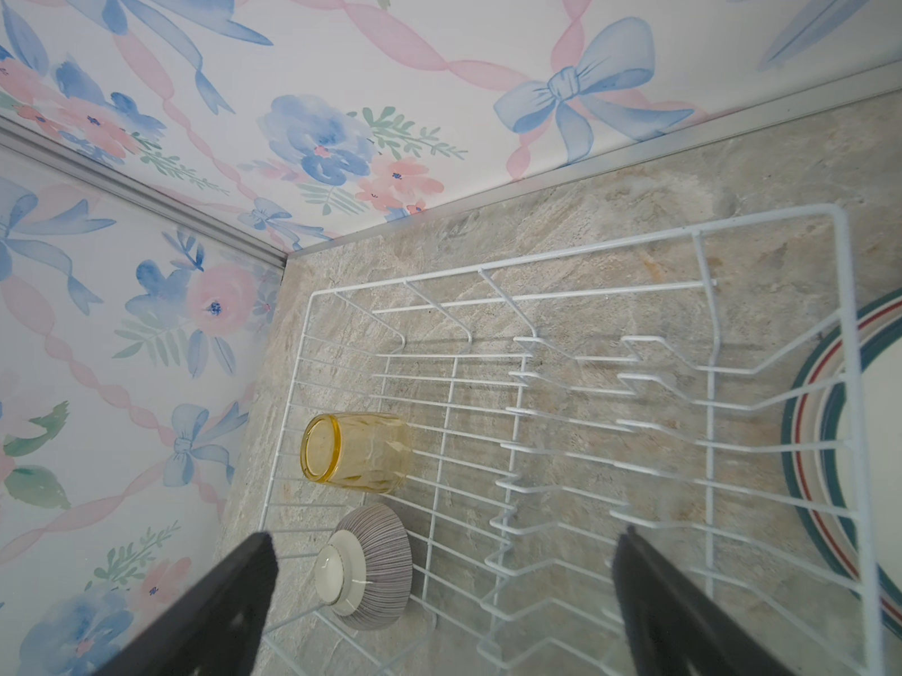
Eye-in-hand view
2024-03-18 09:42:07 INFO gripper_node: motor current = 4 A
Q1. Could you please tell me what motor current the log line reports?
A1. 4 A

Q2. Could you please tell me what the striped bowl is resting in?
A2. The striped bowl is resting in a wire dish rack.

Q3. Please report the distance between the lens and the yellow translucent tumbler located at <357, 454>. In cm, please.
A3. 36.8 centimetres.

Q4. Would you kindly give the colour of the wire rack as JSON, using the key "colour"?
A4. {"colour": "white"}

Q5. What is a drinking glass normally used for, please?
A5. Holding drinks

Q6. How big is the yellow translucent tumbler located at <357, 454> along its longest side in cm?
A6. 11.4 centimetres.

